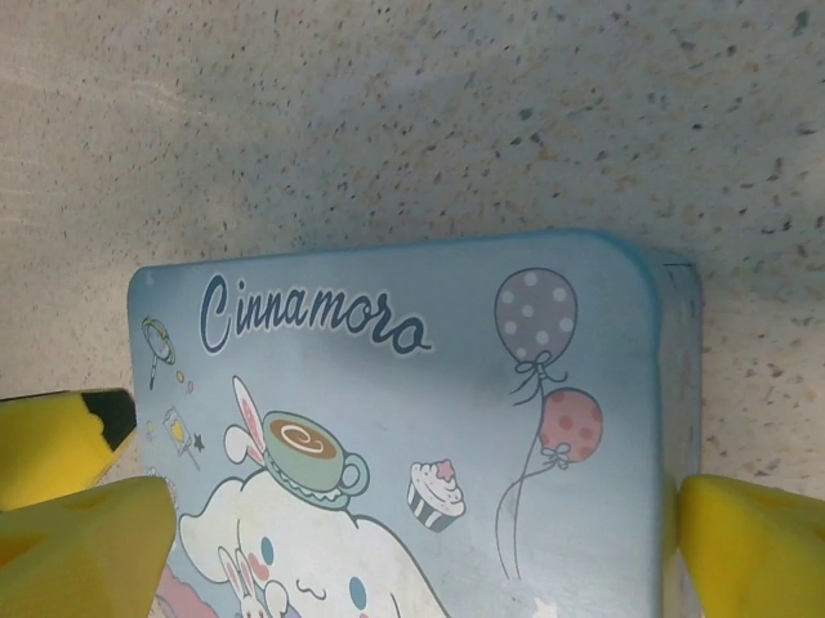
<question>What is the two-direction offset between the gripper axis and the light blue cartoon-print tin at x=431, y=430, in centimetres?</question>
<answer>0.2 to the right, 0.5 up</answer>
<question>What is the depth value of the light blue cartoon-print tin, in centimetres?</question>
<answer>10.3</answer>
